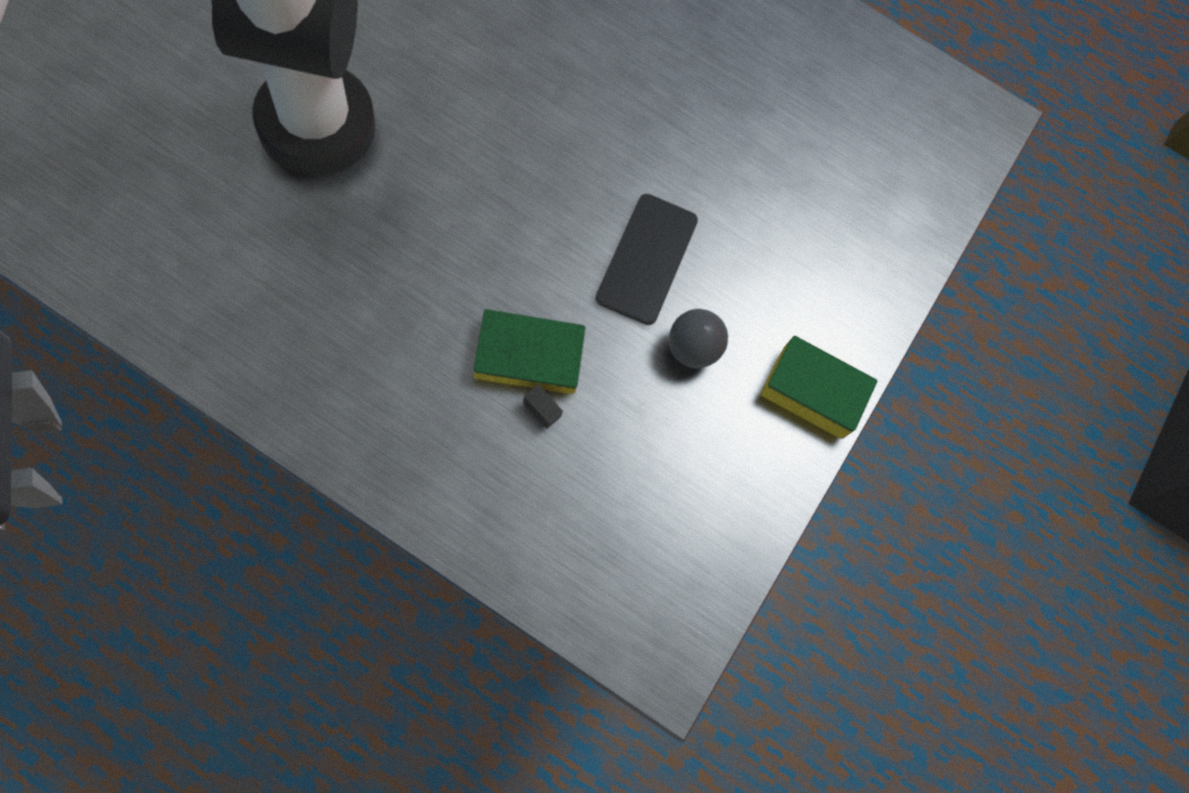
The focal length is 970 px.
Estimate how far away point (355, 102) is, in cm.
111.4
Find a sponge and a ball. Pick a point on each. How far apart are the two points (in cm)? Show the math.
Sponge: pixel (819, 387), depth ~ 107.5 cm
Ball: pixel (699, 338), depth ~ 104.7 cm
Difference across the image ~ 14.6 cm
Depth difference = 107.5 - 104.7 = 2.8 cm
Total distance = sqrt(difference across the image**2 + depth difference**2) = sqrt(14.6**2 + 2.8**2) = 14.9 cm
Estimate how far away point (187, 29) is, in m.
1.156
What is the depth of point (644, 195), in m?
1.155
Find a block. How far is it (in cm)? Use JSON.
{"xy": [542, 406], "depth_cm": 104.3}
